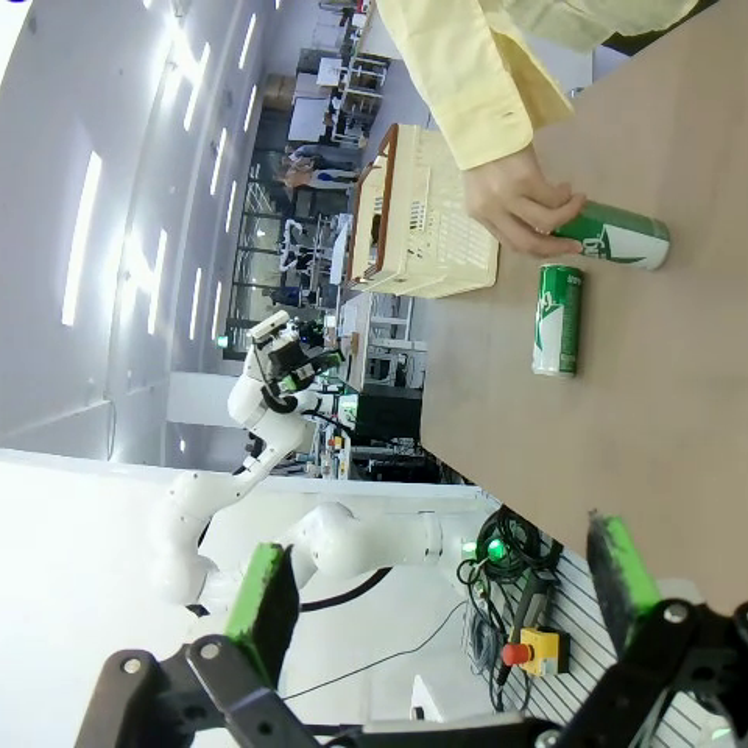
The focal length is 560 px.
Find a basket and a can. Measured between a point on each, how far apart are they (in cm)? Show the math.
Basket: at (418, 242), depth ≈ 88.2 cm
Can: at (560, 289), depth ≈ 65.5 cm
Difference across the image ≈ 21.7 cm
Depth difference = 88.2 − 65.5 = 22.7 cm
Distance = √(difference across the image² + depth difference²) = √(21.7² + 22.7²) = 31.4 cm
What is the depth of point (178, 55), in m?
3.752
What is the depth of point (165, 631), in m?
1.625
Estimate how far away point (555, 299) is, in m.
0.659
